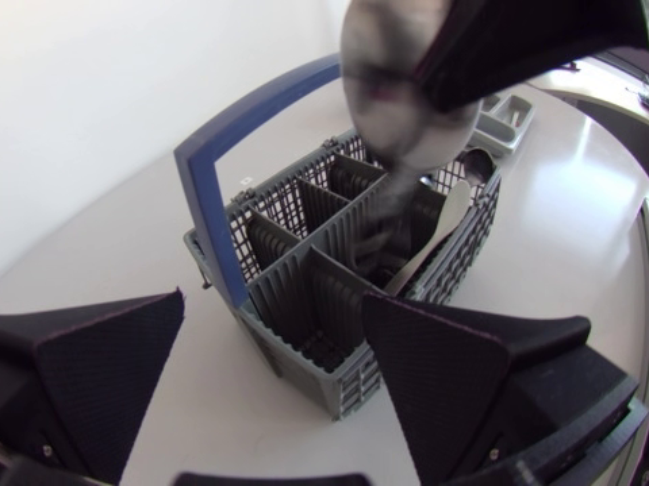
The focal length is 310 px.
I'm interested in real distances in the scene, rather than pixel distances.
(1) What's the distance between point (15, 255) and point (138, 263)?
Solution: 37.0 cm
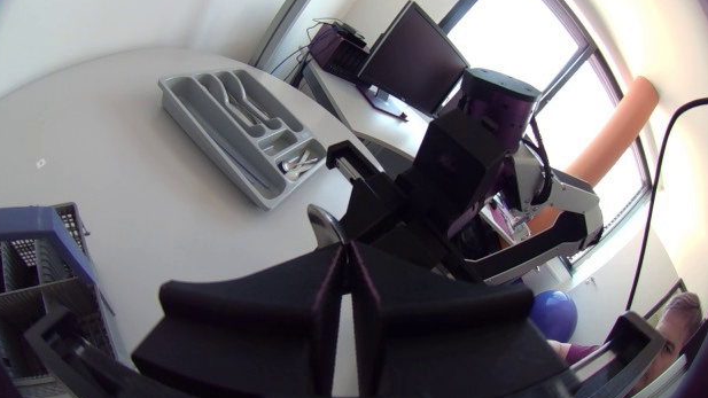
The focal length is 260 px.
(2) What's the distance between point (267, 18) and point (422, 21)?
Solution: 72.3 cm
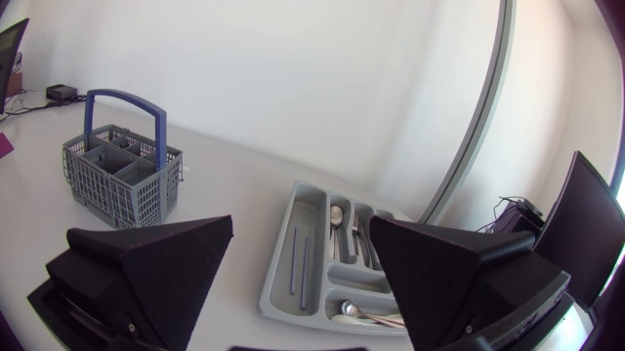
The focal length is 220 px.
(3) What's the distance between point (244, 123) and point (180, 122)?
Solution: 27.0 cm
